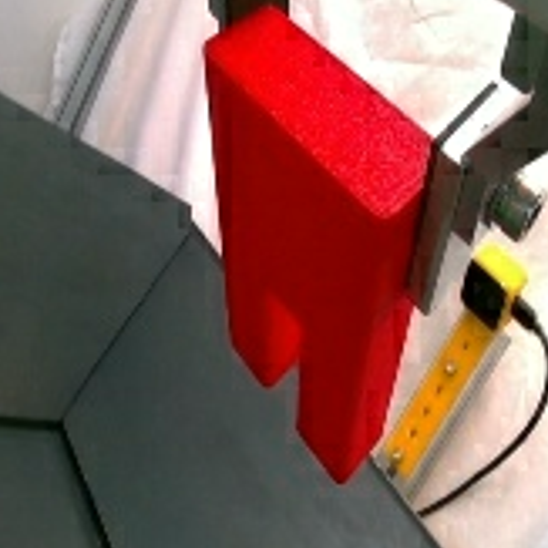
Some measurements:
[request] I'd like the distance from the camera to the spot at (x=149, y=405). Measure in millimeters.
[reply] 485
[request] I'd like the distance from the camera to the spot at (x=173, y=189). Measure in millimeters.
[reply] 834
[request] I'd like the distance from the camera to the spot at (x=193, y=354). Measure in millimeters.
[reply] 517
[request] I'd like the distance from the camera to the spot at (x=52, y=458). Measure in millimeters.
[reply] 453
[request] I'd like the distance from the camera to the spot at (x=58, y=159). Measure in millimeters.
[reply] 501
[request] I'd like the distance from the camera to the spot at (x=220, y=415). Measure in millimeters.
[reply] 476
